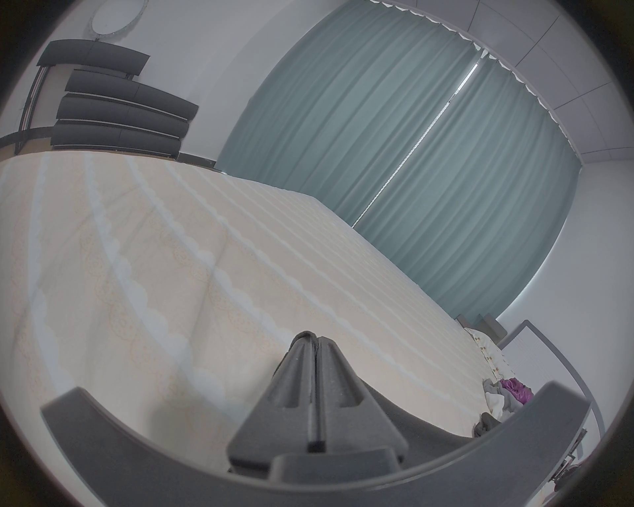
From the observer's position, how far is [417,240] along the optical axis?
4.093ft

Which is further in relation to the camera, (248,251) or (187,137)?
(187,137)

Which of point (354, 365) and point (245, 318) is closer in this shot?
point (245, 318)

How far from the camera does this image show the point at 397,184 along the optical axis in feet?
3.943

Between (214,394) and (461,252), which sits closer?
(214,394)

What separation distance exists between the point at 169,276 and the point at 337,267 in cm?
30.5

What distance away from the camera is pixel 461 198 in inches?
42.05

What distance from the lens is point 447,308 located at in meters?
1.290

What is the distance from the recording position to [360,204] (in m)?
1.318

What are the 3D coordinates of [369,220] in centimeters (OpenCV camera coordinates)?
(42.5, -26.2, 131.9)

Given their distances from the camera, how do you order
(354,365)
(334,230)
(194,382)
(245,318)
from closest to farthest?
(194,382), (245,318), (354,365), (334,230)

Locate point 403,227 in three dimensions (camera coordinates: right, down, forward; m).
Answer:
(0.683, -0.205, 1.259)

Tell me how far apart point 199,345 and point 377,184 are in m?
1.421

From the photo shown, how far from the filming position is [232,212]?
0.269 m

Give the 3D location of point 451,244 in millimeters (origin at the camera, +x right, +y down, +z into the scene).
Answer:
(1100, -80, 1174)

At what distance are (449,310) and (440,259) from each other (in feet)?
1.715

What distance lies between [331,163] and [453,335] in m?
1.423

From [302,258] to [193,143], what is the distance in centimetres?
205.8

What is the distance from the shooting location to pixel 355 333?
21.6 cm

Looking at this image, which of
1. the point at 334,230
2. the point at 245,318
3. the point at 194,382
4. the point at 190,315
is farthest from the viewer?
the point at 334,230

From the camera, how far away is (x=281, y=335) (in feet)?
0.481

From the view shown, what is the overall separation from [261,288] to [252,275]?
0.019 m

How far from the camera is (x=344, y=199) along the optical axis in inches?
52.96
